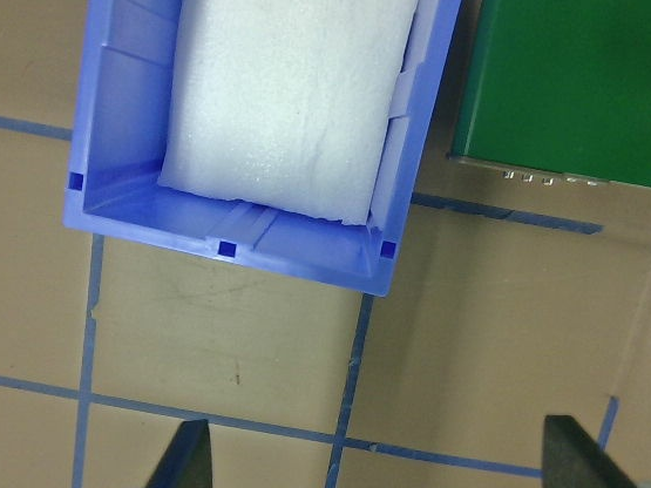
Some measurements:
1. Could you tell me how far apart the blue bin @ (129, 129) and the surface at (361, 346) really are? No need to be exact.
roughly 11 inches
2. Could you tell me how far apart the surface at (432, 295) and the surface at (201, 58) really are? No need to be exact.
roughly 11 inches
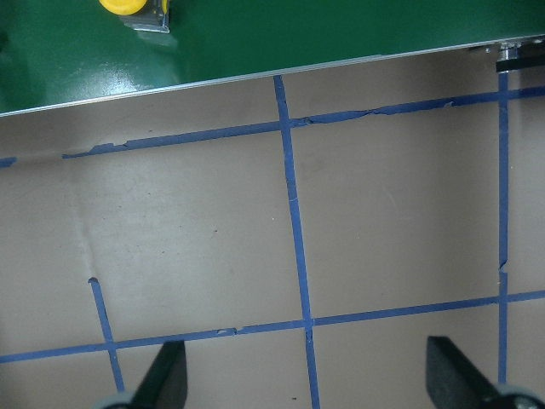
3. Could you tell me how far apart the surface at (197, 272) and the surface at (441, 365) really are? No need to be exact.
roughly 14 inches
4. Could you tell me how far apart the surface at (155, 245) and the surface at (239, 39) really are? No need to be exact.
roughly 10 inches
